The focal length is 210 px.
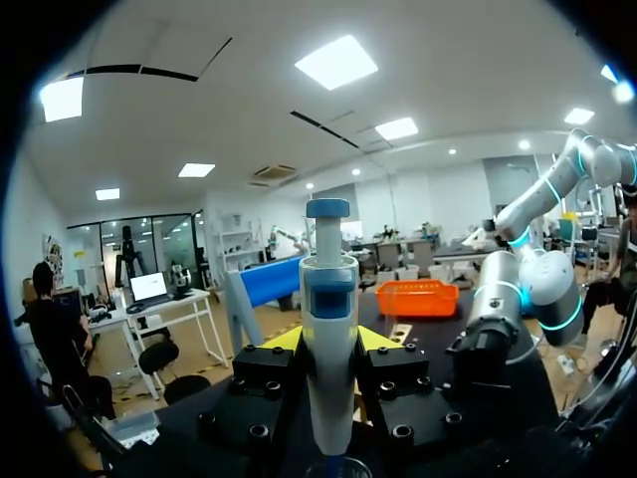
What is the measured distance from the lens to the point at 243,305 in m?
0.320

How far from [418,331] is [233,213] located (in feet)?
16.525

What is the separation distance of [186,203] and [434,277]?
6.315 metres

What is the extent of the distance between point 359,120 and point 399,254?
8.776 ft

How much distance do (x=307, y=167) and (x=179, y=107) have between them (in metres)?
3.169

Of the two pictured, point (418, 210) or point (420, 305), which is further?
point (418, 210)

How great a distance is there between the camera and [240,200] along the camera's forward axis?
490.4cm

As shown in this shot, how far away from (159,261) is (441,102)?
21.811 feet

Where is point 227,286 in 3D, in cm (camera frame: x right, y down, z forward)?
(-17.6, 6.5, 33.5)

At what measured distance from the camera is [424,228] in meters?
3.918

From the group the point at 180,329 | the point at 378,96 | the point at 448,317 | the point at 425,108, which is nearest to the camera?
the point at 448,317

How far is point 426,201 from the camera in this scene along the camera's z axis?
4.826 meters

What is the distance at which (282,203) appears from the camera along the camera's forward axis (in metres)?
5.930

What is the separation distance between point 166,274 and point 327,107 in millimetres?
5270

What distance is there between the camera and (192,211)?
16.530 feet

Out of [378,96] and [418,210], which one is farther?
[418,210]

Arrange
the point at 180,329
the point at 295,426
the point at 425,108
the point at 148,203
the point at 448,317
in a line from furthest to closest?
the point at 148,203 > the point at 180,329 > the point at 425,108 > the point at 448,317 > the point at 295,426

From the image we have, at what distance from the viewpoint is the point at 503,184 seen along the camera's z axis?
375.8cm

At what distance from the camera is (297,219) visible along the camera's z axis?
20.602ft

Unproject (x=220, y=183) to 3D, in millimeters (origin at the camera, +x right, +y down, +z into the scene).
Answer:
(-2437, -1478, 4171)

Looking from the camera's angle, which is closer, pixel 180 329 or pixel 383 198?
pixel 180 329

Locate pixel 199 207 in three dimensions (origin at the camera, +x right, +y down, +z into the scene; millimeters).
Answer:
(-3493, -1127, 4895)

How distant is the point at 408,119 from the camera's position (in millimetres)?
2526
